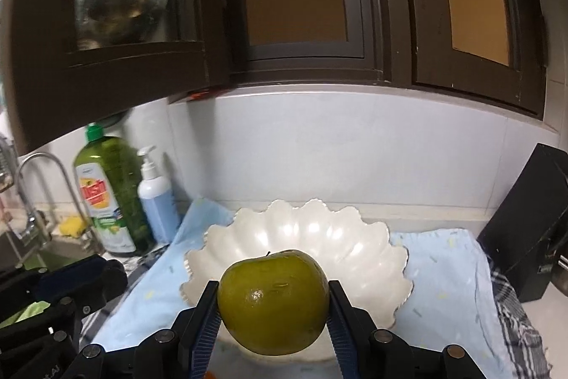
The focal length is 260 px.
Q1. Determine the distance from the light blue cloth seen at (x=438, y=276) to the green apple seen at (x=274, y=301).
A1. 34.8 centimetres.

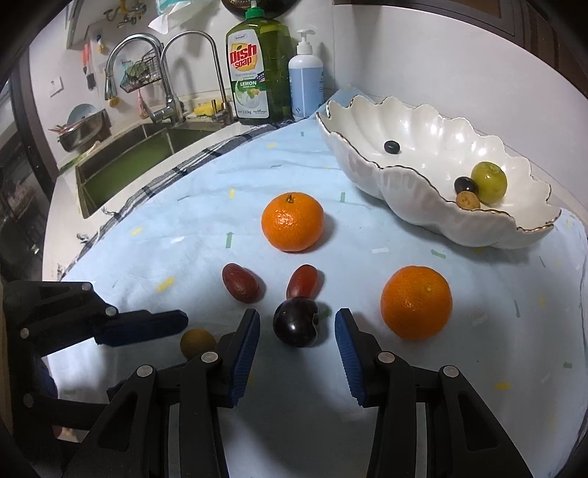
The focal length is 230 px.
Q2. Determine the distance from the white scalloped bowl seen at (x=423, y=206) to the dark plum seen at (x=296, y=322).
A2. 10.6 centimetres.

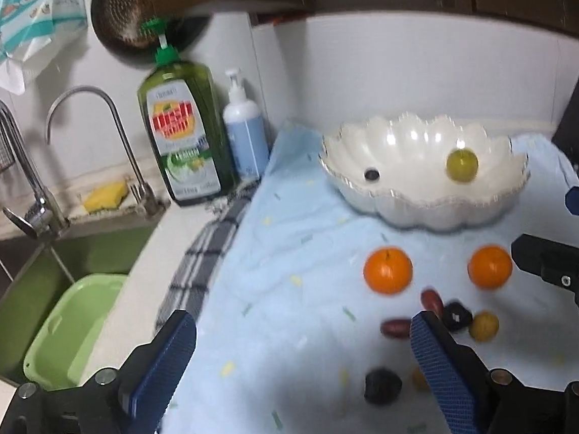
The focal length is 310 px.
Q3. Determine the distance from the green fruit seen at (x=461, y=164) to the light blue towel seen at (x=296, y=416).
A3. 36.6 centimetres.

